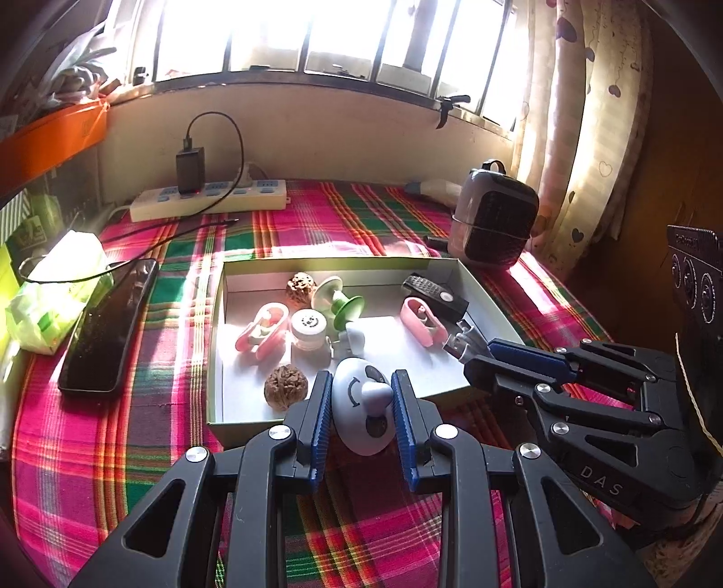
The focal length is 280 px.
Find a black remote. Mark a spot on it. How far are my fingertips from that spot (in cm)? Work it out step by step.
Where the fingertips would meet: pixel (360, 380), depth ~ 13.1 cm
Black remote: pixel (445, 305), depth ~ 25.2 cm
Ahead = object depth - fingertip depth = 25.2 - 13.1 = 12.1 cm
Right of the fingertips ~ 7.9 cm
Down from the fingertips ~ -3.7 cm
Straight-line distance = sqrt(ahead**2 + right**2 + down**2) = sqrt(12.1**2 + 7.9**2 + (-3.7)**2) = 14.9 cm
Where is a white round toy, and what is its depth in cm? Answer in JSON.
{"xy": [362, 415], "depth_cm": 10.5}
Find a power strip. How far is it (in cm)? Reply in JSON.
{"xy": [265, 195], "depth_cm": 36.2}
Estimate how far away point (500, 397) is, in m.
0.122
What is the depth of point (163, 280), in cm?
23.1
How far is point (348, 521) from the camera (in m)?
0.126
